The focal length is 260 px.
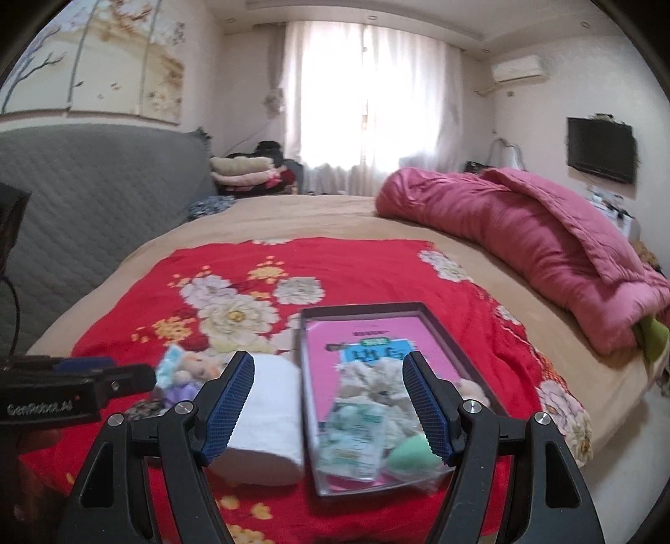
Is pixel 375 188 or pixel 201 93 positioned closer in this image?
pixel 201 93

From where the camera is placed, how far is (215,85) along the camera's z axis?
1.963 meters

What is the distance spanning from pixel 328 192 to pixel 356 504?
2.977 m

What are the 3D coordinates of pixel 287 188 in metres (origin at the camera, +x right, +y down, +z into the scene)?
(-0.356, -0.817, 2.026)

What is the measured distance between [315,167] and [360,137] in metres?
0.613

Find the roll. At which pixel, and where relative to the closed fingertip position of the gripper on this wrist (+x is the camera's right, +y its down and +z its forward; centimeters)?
(266, 410), offset (-5.8, 7.4, 7.6)

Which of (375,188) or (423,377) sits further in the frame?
(375,188)

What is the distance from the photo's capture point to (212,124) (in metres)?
2.116

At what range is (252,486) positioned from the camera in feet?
0.630

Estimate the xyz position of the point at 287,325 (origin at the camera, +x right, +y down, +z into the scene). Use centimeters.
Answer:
(-7.6, 6.8, 44.0)

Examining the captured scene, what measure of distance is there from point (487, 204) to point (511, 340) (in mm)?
606

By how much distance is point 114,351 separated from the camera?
0.326 m

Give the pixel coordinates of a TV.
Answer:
(601, 149)

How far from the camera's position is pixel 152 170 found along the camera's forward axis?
94.4 centimetres

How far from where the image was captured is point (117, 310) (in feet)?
1.415

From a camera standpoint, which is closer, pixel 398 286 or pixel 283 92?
pixel 398 286

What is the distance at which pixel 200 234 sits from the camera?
0.939 metres

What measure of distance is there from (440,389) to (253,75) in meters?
3.324

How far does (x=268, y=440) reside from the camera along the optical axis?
0.178m
